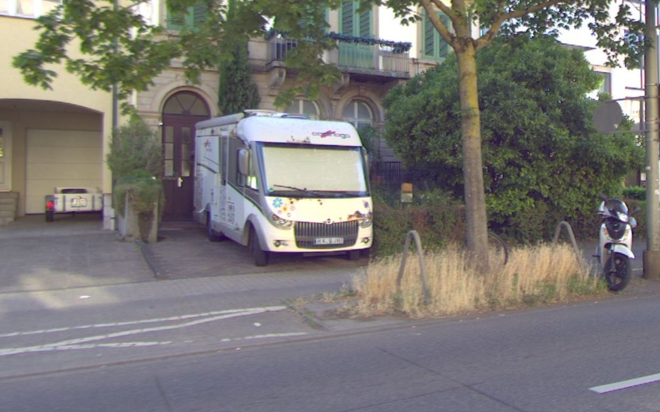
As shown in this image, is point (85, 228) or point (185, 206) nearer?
point (85, 228)

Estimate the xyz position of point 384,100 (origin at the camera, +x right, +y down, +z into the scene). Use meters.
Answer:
(1.49, -2.71, 16.32)

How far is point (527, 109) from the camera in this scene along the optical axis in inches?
511

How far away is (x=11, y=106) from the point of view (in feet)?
69.2

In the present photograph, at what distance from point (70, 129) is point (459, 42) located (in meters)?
17.2

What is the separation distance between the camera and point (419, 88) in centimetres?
1386

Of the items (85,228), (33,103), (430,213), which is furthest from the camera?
(33,103)

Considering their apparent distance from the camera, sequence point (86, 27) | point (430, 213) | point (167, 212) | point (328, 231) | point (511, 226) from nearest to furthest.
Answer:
point (86, 27) < point (328, 231) < point (430, 213) < point (511, 226) < point (167, 212)

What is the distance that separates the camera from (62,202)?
18.5m

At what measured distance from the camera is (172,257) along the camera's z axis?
12.0 m

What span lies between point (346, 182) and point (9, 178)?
13.9 metres

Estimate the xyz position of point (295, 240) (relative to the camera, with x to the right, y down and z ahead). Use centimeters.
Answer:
(-56, 57, 1104)

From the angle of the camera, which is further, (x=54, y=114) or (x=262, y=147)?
(x=54, y=114)

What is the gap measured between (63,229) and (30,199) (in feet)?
24.0

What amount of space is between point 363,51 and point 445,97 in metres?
5.67

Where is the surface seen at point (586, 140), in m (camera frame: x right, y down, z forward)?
(5.45, -1.32, 12.37)

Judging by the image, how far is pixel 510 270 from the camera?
25.6 ft

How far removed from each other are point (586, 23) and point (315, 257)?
20.5 feet

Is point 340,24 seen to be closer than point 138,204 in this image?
No

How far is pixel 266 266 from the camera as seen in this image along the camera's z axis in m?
10.9

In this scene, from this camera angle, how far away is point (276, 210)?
10.9m

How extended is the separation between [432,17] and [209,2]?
343 centimetres

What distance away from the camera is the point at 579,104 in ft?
42.2
